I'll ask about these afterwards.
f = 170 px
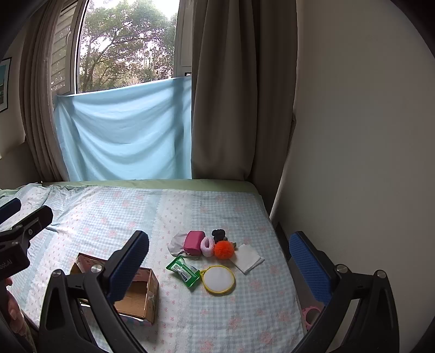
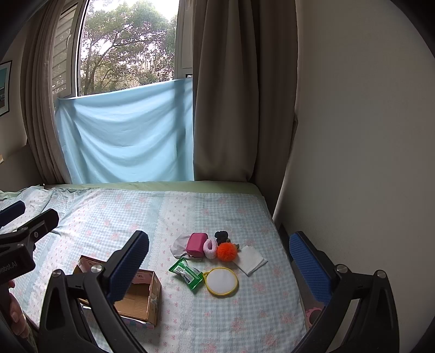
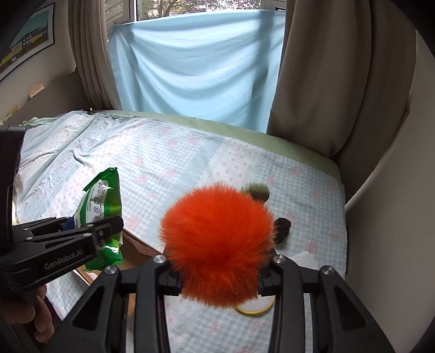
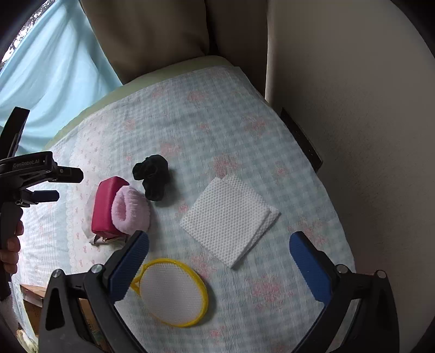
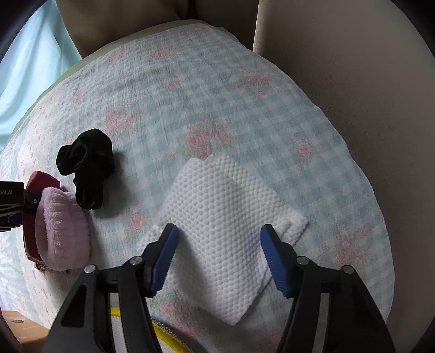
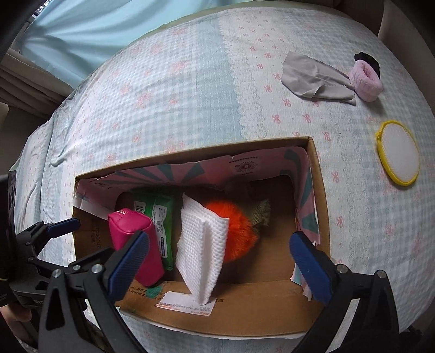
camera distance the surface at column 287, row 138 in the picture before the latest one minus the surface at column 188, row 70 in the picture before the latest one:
-1.3 in
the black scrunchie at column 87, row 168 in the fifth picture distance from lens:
4.0 in
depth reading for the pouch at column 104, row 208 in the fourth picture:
8.9 in
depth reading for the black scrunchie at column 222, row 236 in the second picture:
25.0 in
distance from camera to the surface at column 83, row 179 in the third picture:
22.1 in
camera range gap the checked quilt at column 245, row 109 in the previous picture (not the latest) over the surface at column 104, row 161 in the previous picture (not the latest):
1.4 in
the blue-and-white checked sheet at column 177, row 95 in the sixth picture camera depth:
11.0 in
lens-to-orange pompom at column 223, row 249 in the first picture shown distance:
22.1 in
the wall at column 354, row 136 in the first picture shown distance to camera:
15.8 in
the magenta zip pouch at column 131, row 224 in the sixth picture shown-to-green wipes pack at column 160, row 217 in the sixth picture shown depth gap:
1.9 in
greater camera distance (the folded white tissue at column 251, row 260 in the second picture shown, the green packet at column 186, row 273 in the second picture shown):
The folded white tissue
